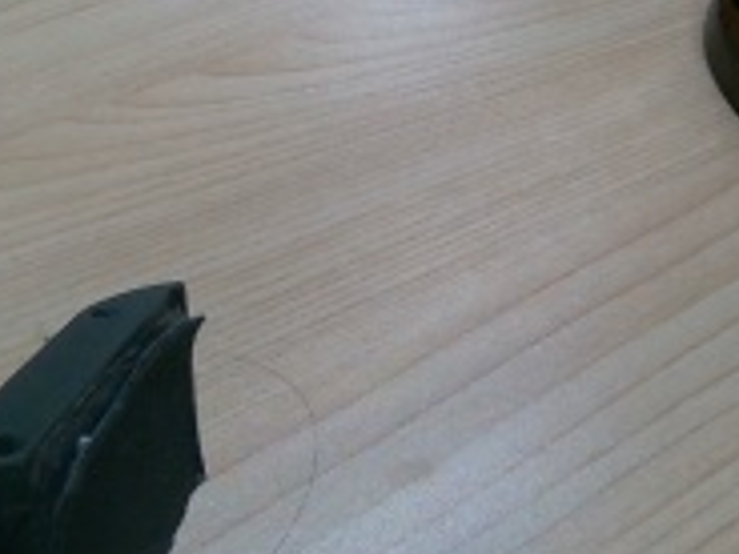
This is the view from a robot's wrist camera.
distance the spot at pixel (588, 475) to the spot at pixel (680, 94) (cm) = 11.7
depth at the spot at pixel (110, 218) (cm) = 20.7
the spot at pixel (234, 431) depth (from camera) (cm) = 17.9
